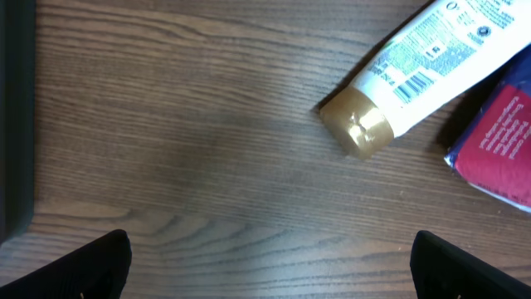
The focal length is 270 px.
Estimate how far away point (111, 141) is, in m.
0.224
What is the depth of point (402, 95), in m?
0.168
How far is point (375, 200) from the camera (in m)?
0.226
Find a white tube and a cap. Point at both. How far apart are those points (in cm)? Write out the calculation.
White tube: at (465, 36), depth: about 17.0 cm
Cap: at (354, 120), depth: about 17.0 cm
Offset in the image plane: about 9.0 cm
Depth offset = 17.0 - 17.0 = 0.0 cm
Straight-line distance = sqrt(offset in the image plane^2 + depth offset^2) = sqrt(9.0^2 + 0.0^2) = 9.0 cm
